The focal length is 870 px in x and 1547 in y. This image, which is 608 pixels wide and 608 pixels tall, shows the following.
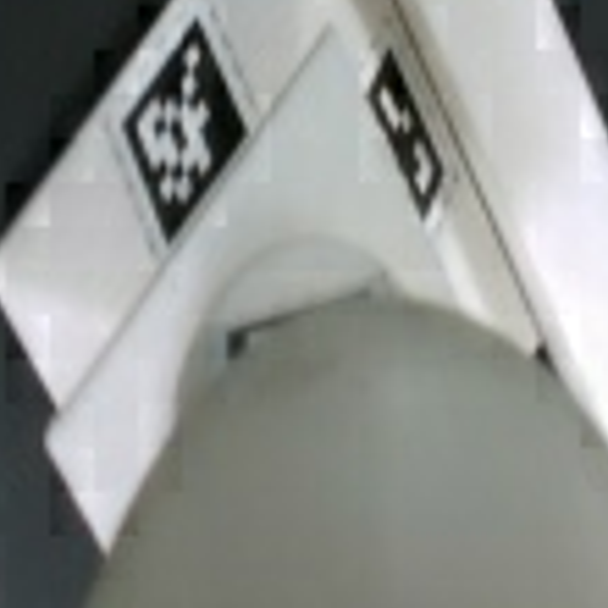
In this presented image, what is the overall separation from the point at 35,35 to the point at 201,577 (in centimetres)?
13.2

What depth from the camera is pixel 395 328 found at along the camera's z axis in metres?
0.077

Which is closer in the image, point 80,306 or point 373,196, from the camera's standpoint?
point 373,196

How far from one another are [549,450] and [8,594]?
0.514ft

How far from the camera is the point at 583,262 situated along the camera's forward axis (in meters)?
0.173

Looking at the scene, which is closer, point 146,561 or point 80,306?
point 146,561

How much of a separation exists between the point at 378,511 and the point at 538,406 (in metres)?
0.016

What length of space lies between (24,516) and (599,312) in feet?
0.416

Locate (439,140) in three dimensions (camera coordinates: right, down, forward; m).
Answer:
(0.029, -0.020, 0.187)

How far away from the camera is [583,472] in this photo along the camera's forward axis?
2.96 inches

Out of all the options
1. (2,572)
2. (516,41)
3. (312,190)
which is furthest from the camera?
(2,572)

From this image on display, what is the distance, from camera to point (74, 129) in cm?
18.9

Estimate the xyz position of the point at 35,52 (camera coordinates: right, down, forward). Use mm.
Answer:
(-57, -30, 186)

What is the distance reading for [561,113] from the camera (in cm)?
16.7

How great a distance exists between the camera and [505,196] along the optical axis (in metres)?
0.169

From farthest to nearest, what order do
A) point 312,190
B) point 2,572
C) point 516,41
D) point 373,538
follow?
1. point 2,572
2. point 516,41
3. point 312,190
4. point 373,538

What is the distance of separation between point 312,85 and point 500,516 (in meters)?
0.068

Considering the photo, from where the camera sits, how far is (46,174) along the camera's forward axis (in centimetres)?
19.0

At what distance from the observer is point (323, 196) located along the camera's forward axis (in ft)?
0.440

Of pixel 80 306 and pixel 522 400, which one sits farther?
pixel 80 306

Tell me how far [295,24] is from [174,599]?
11.2cm

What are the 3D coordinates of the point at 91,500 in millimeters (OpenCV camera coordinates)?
(-33, 17, 136)

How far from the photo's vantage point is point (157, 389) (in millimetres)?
135
